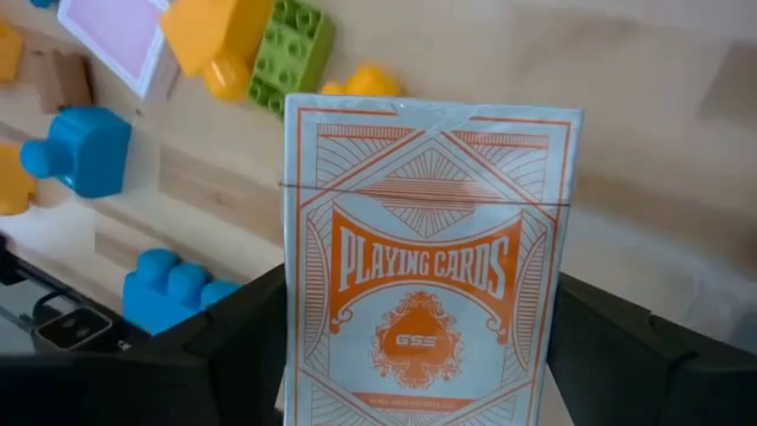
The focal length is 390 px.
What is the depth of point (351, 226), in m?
0.086
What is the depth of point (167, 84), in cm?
26.6
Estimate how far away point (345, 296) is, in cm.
8.9
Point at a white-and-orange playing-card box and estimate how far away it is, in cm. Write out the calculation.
Pixel: (429, 182)
Edge pixels: (286, 260), (558, 260)
Apparent span = 558 - 286 = 272 px
Actual span ~ 6.3 cm
Depth = focal length * actual span / apparent span = 390 * 6.3 / 272 = 9.0 cm
